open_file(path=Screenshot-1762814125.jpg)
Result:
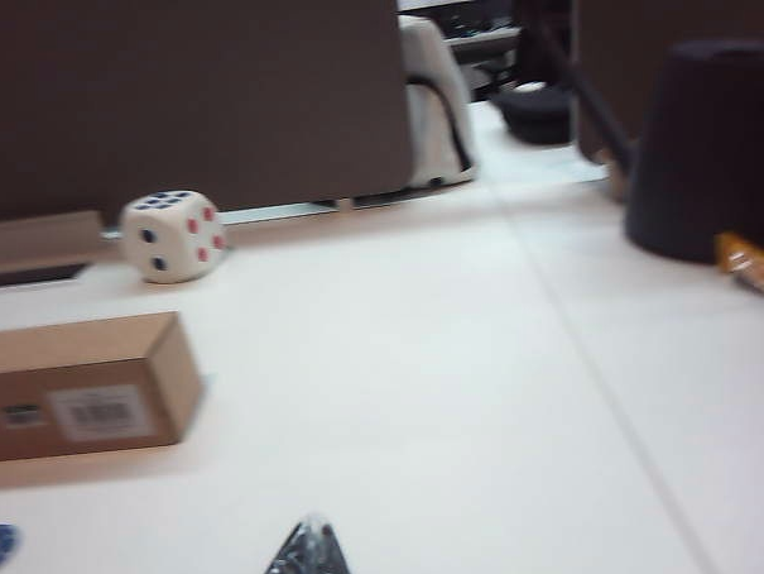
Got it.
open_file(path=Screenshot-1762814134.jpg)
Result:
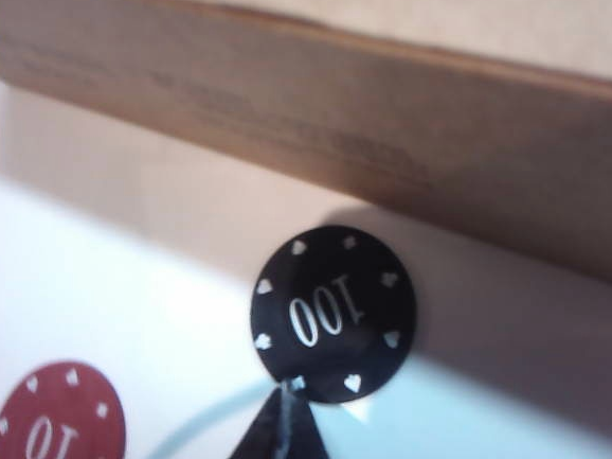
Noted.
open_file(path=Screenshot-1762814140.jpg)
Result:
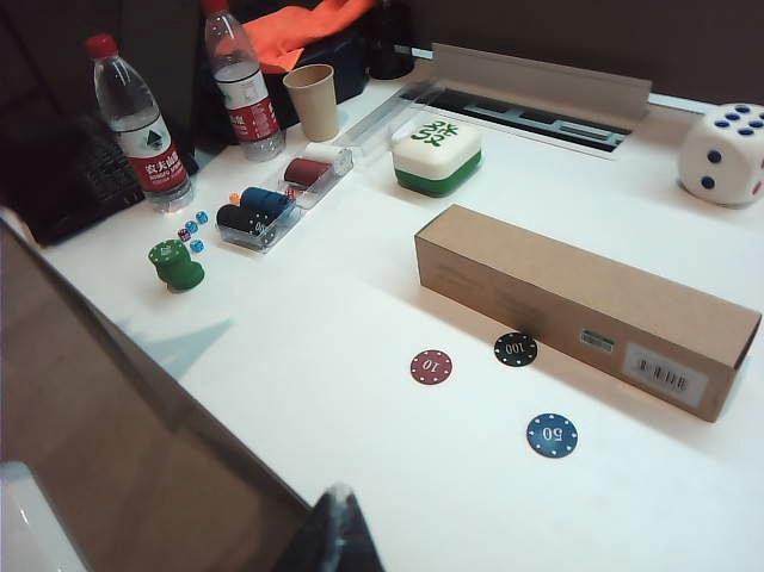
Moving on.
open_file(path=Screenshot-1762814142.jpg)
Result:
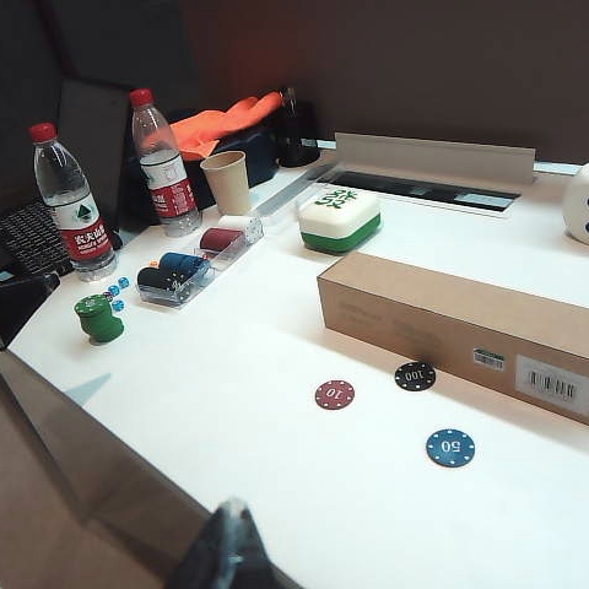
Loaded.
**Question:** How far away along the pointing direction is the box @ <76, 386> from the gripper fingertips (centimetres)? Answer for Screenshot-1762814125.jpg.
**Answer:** 21.5

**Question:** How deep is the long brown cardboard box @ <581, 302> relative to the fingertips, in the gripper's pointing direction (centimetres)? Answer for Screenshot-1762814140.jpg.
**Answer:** 30.9

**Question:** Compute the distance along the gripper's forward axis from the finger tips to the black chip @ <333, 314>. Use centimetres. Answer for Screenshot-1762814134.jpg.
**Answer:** 1.6

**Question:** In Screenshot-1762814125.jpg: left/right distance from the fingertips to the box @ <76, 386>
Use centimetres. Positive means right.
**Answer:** -17.8

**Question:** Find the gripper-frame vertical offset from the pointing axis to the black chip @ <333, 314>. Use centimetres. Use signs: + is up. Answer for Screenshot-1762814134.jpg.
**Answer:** 0.5

